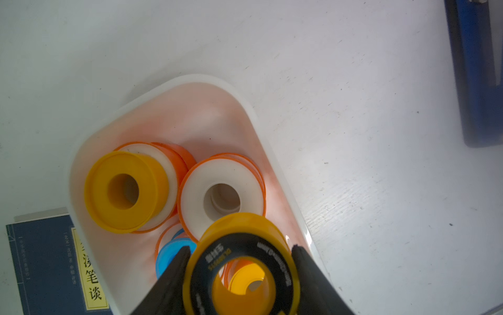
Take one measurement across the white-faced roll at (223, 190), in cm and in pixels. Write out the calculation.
Actual size ≈ 7.2 cm
Edges: (177, 208), (262, 177)
Size in pixels = sqrt((262 - 177)^2 + (208 - 177)^2) = 90 px
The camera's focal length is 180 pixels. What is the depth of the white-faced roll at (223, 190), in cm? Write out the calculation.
Depth = focal length * actual size / size in pixels = 180 * 7.2 / 90 = 14.4 cm
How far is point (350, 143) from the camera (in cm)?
18.0
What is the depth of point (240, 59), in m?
0.187
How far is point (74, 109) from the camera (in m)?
0.206
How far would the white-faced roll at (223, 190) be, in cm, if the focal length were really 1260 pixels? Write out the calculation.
Depth = focal length * actual size / size in pixels = 1260 * 7.2 / 90 = 100.8 cm
